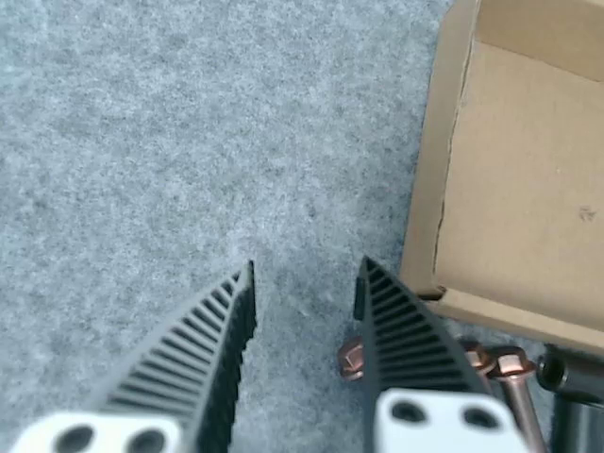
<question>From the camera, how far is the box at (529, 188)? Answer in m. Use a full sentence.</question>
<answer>The box at (529, 188) lies at roughly 0.203 m from the camera.</answer>
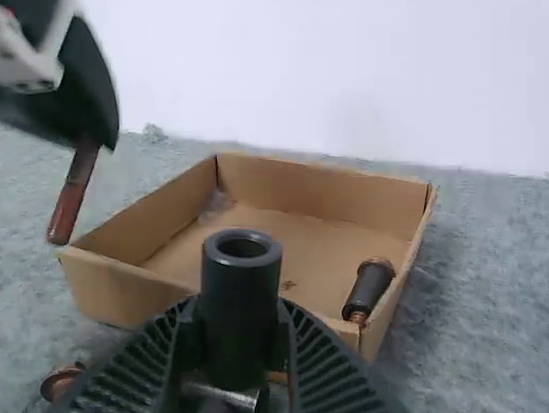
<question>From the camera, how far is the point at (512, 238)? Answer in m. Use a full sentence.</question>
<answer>The point at (512, 238) lies at roughly 0.300 m from the camera.</answer>
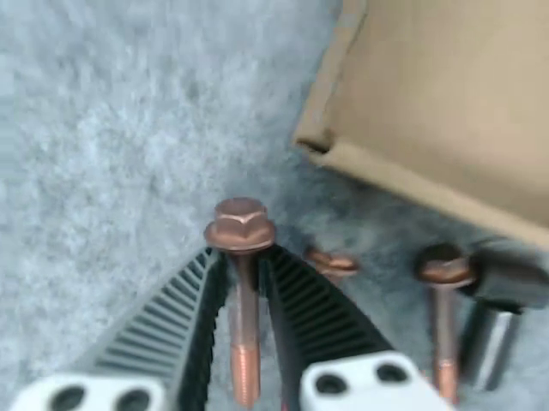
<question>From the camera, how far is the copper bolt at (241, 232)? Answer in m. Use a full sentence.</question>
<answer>The copper bolt at (241, 232) lies at roughly 0.110 m from the camera.</answer>
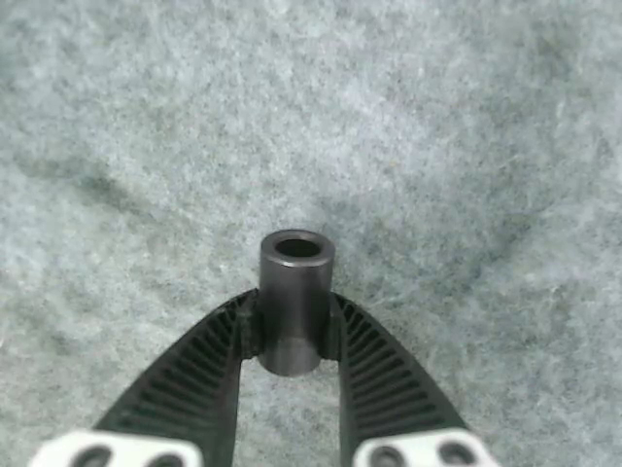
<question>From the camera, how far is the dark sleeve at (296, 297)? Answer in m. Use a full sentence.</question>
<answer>The dark sleeve at (296, 297) lies at roughly 0.111 m from the camera.</answer>
